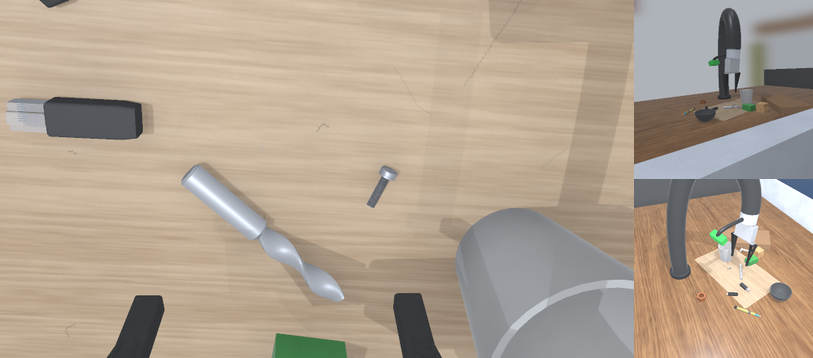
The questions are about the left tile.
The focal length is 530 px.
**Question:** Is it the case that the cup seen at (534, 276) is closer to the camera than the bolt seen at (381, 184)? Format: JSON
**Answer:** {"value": true}

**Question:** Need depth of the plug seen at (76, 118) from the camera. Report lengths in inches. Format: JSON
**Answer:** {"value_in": 8.2}

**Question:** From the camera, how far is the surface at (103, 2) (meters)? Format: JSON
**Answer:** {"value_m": 0.203}

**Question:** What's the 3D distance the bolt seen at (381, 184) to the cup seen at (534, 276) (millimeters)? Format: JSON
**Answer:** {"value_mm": 74}

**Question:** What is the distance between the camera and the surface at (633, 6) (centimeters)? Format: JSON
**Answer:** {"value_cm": 21.2}

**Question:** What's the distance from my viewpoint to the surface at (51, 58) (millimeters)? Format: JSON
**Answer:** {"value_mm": 210}

